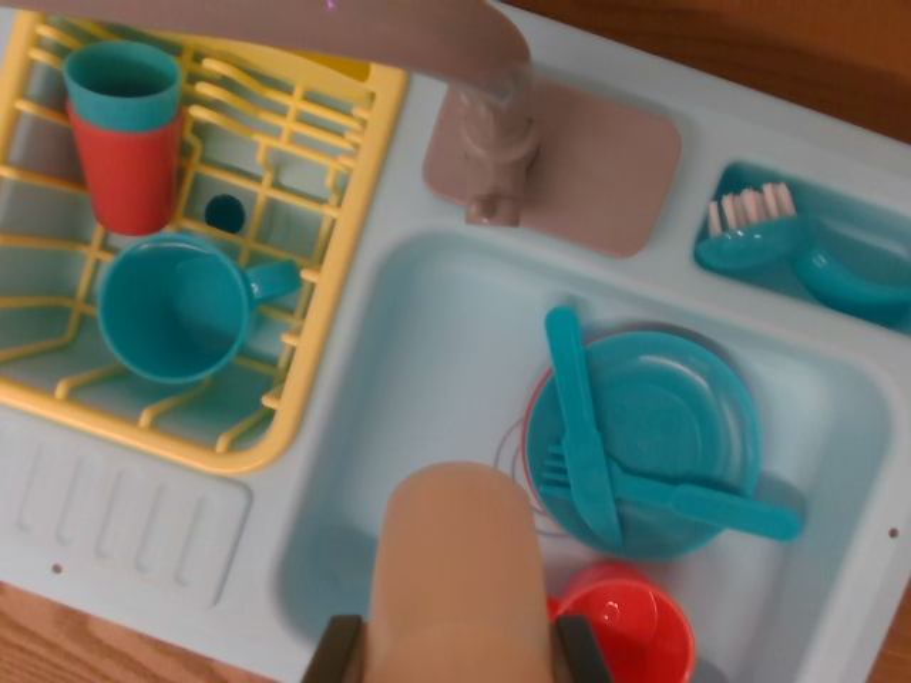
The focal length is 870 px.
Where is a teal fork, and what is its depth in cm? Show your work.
Pixel: (578, 427)
Edges: (555, 309), (601, 538)
Apparent size = sqrt((601 - 555)^2 + (538 - 309)^2) = 234 px
Actual size ≈ 10.2 cm
Distance from the camera = focal length * actual size / apparent size = 870 * 10.2 / 234 = 37.9 cm
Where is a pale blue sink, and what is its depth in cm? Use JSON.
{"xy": [413, 327], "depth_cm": 38.7}
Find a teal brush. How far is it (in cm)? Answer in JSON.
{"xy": [797, 242], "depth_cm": 31.0}
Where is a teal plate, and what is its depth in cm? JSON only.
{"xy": [669, 427], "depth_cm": 37.9}
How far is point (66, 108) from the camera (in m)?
0.344
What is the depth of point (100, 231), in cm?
38.7
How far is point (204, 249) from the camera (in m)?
0.350
